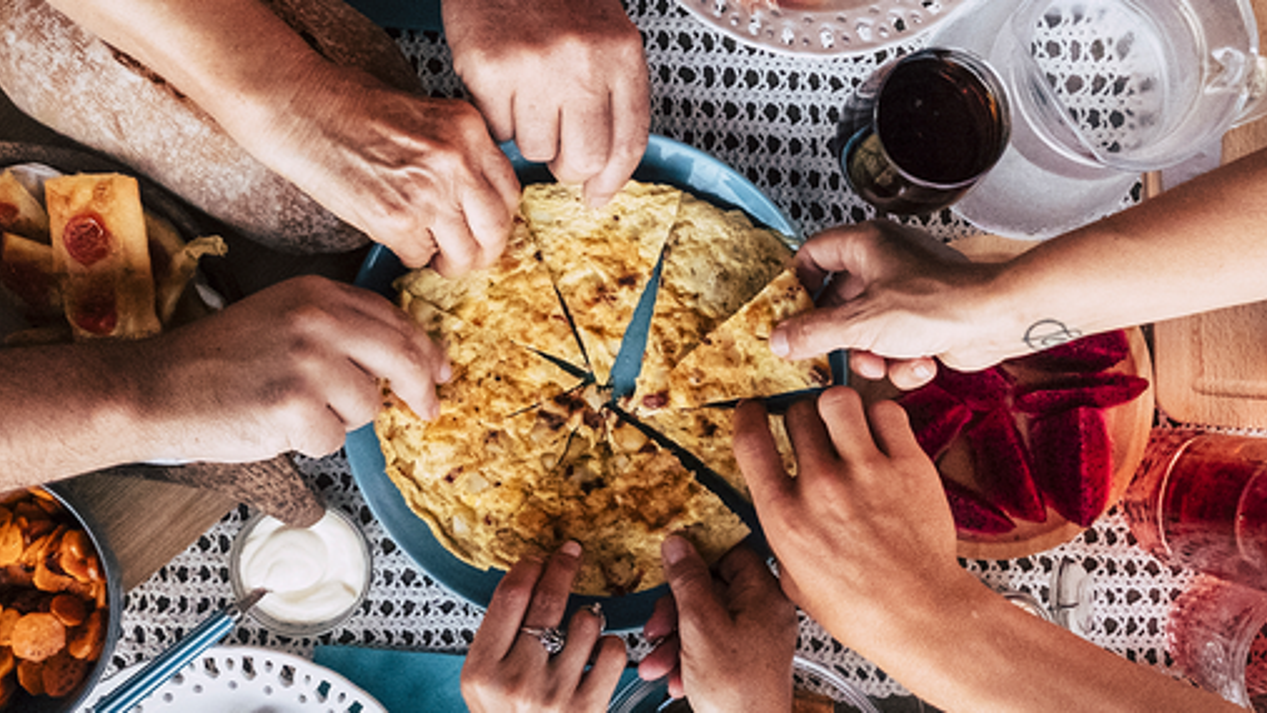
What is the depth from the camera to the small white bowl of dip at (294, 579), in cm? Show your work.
Opposite edges: (228, 573), (373, 573)
True span across the view ≈ 9.4 cm
Apparent span = 373 − 228 = 145 px
Focal length ≈ 1230 px
Distance from the camera = focal length × true span / apparent span = 1230 × 9.4 / 145 = 79.7 cm
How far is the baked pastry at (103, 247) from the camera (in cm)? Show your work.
Opposite edges: (90, 174), (113, 338)
True span across the view ≈ 9.3 cm
Apparent span = √((113 − 90)² + (338 − 174)²) = 166 px
Distance from the camera = focal length × true span / apparent span = 1230 × 9.3 / 166 = 68.9 cm
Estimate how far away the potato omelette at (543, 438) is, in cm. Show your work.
Opposite edges: (399, 293), (803, 293)
True span across the view ≈ 24.9 cm
Apparent span = 803 − 399 = 404 px
Distance from the camera = focal length × true span / apparent span = 1230 × 24.9 / 404 = 75.8 cm
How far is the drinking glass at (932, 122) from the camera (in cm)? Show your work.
Opposite edges: (835, 134), (1011, 134)
True span across the view ≈ 10.0 cm
Apparent span = 1011 − 835 = 176 px
Distance from the camera = focal length × true span / apparent span = 1230 × 10.0 / 176 = 69.9 cm
